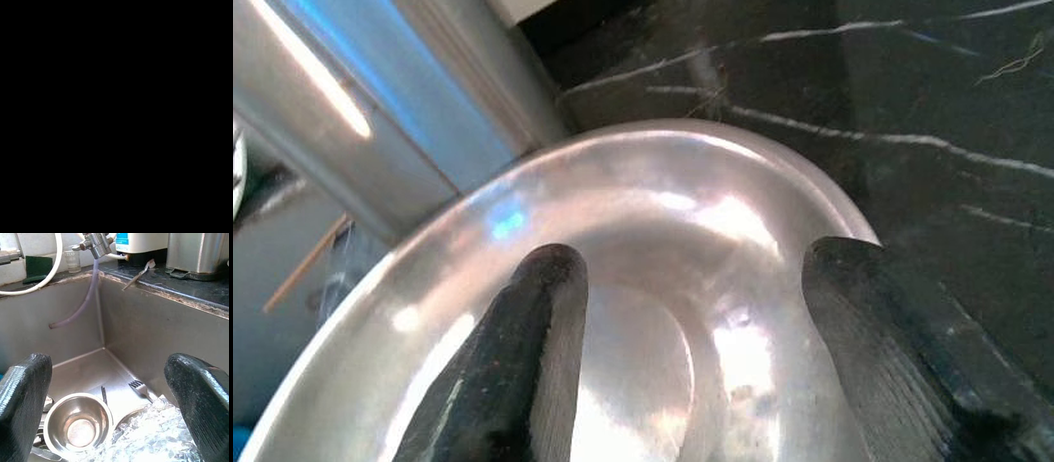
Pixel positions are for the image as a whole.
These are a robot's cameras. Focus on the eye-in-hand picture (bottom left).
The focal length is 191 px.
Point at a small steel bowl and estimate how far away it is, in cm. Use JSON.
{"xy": [78, 426], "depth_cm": 38.6}
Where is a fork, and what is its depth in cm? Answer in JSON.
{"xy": [139, 387], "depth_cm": 43.1}
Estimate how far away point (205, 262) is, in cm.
29.1
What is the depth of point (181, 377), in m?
0.086
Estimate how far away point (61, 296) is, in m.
0.465
